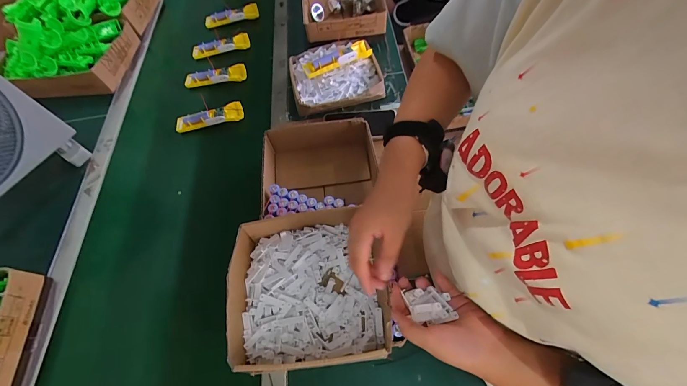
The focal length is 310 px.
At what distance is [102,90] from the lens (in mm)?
859

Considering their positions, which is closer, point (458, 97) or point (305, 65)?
point (458, 97)

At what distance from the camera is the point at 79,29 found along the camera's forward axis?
87.9 cm

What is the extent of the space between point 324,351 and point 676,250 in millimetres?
372

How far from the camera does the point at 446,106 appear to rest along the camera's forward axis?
0.381 meters

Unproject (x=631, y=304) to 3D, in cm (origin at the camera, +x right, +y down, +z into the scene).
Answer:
(16.3, 6.3, 17.7)

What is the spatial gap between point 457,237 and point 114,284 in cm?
82.7

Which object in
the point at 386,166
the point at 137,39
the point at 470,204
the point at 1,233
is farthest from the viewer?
the point at 137,39

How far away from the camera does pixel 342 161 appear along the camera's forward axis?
2.148ft

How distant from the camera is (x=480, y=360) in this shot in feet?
1.032

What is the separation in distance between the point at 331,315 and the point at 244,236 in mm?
169

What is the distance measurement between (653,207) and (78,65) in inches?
45.59

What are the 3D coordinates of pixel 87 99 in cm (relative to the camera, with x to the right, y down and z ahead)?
(-71.3, -26.0, 87.4)

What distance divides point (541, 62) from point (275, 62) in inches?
29.38

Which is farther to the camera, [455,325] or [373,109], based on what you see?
[373,109]

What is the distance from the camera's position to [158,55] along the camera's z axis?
3.193ft

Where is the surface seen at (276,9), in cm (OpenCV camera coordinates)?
(-20.4, -56.1, 95.7)

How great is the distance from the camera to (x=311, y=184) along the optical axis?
63.8 centimetres

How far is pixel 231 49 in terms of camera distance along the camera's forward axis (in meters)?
0.890

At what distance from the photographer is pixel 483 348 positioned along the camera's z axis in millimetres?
315

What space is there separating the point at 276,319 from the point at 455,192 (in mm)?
296

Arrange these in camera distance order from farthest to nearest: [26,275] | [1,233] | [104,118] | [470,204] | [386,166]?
[104,118]
[1,233]
[26,275]
[386,166]
[470,204]

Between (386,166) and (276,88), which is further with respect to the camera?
(276,88)
